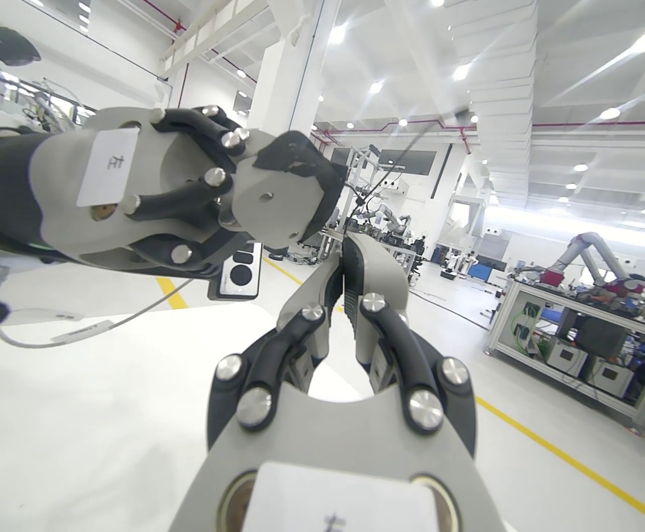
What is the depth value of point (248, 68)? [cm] Around 635.9 centimetres.
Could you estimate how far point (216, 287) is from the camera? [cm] Close to 18.6 centimetres.
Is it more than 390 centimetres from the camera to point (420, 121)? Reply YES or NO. YES
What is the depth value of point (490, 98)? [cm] Around 452.7 centimetres.
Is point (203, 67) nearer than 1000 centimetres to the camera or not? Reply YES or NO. YES
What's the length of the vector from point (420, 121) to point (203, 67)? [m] It comes to 6.384 metres.
